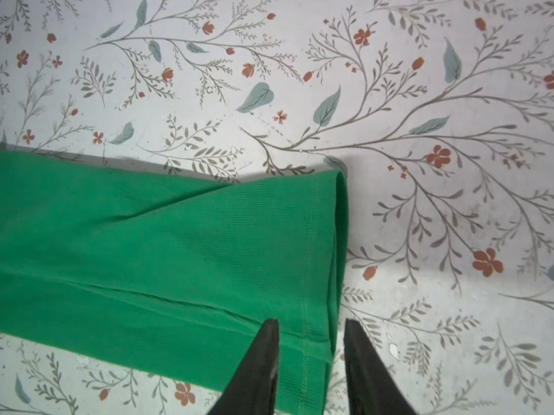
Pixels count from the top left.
If I'm looking through this camera, how far away is the fabric at x=140, y=270?
[A] 37 centimetres
[B] 18 centimetres
Answer: [B] 18 centimetres
